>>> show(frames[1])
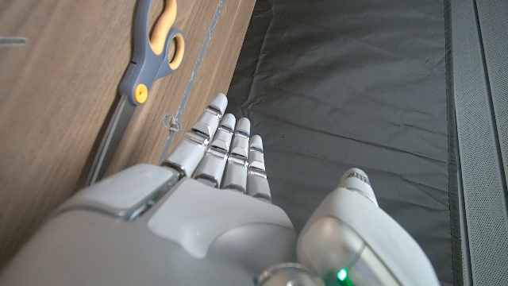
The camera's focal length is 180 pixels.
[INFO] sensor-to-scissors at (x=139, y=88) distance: 15.8 centimeters
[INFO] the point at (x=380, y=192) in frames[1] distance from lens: 56.9 centimeters
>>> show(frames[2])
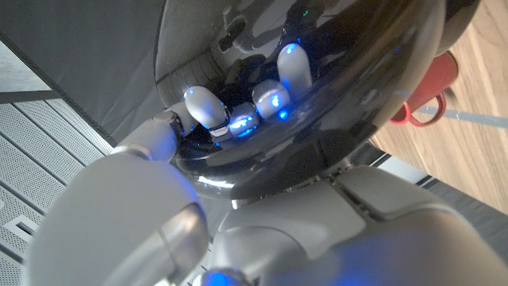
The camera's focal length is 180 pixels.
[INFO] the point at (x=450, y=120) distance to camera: 30.4 centimeters
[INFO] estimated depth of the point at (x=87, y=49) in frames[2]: 67.7 centimeters
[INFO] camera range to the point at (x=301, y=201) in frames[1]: 53.6 centimeters
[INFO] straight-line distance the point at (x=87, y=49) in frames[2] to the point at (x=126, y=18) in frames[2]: 19.8 centimeters
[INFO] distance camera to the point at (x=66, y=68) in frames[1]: 11.0 centimeters
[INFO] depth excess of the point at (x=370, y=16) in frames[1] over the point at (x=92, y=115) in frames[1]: 58.3 centimeters
